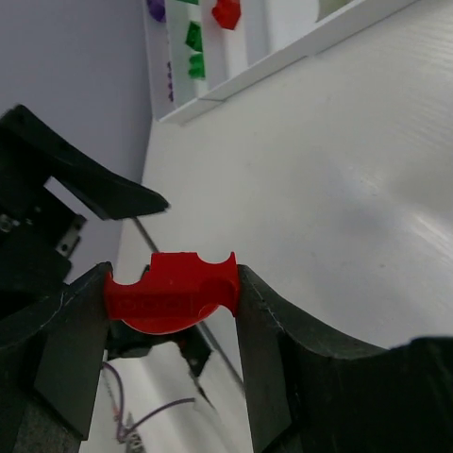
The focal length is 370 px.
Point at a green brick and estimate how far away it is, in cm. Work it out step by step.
Position in the image: (194, 33)
Opposite edges: (193, 22), (193, 49)
Apparent size = 49 − 22 = 27 px
Actual size ≈ 3.5 cm
Depth = focal length × actual size ÷ apparent size = 370 × 3.5 ÷ 27 = 48.0 cm
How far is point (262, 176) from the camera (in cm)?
44.8
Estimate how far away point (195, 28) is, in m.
0.499
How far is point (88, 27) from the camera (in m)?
0.603
